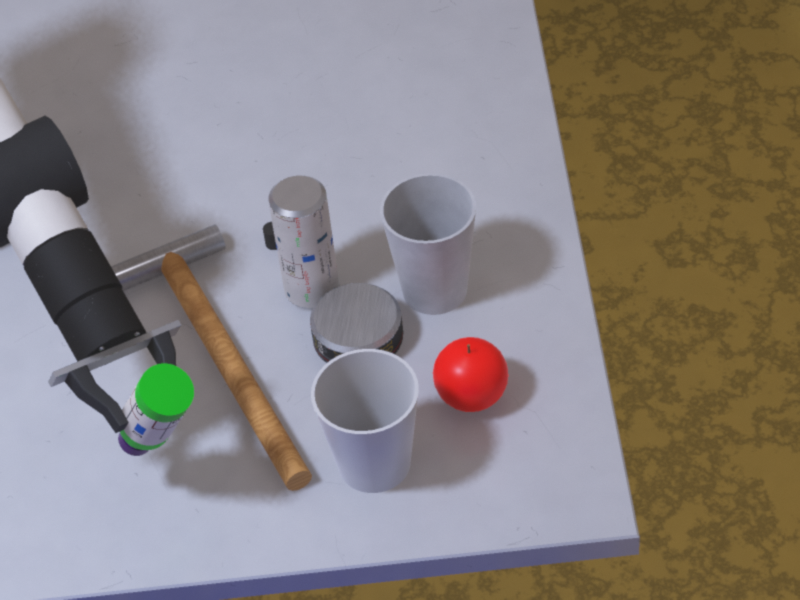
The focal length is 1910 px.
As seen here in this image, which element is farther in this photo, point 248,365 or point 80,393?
point 248,365

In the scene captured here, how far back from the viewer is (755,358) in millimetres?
2726

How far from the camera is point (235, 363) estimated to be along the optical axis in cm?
175.2

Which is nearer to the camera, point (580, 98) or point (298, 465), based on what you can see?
point (298, 465)

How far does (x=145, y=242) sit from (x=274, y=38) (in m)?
0.32

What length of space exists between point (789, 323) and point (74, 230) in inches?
55.94

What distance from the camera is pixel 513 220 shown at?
6.165ft

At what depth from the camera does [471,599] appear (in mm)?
2497

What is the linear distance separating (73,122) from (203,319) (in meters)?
0.34

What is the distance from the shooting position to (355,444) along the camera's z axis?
1.61 meters

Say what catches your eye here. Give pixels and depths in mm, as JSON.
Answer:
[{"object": "cup", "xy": [368, 405], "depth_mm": 1690}]

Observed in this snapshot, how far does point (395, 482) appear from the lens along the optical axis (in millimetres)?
1674

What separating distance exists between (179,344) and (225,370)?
75 mm

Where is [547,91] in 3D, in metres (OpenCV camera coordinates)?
(0.154, -0.217, 1.996)

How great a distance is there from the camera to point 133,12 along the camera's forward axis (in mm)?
2125

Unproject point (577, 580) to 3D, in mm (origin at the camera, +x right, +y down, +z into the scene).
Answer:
(232, 367, 2505)

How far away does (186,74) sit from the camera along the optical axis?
6.733 feet

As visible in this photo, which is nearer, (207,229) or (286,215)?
(286,215)
